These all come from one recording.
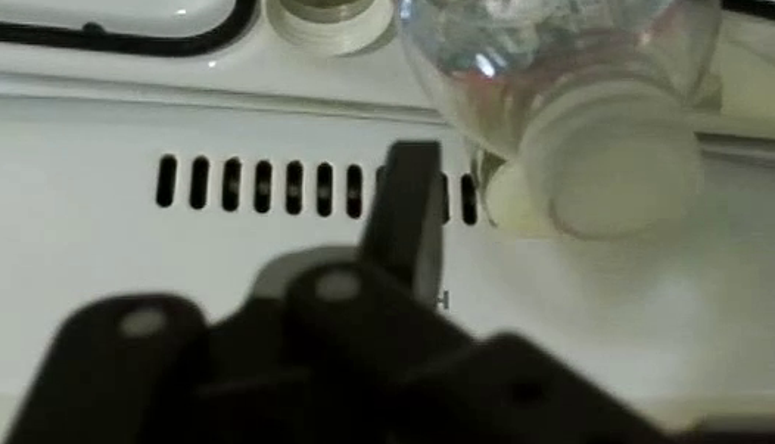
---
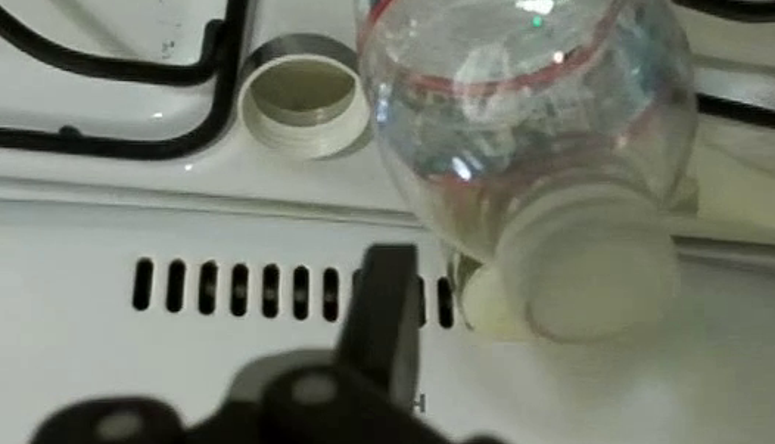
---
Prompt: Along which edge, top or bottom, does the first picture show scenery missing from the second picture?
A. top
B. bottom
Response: B

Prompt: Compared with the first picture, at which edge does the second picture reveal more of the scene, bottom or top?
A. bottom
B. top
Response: B

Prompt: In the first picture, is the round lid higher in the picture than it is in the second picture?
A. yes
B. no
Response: A

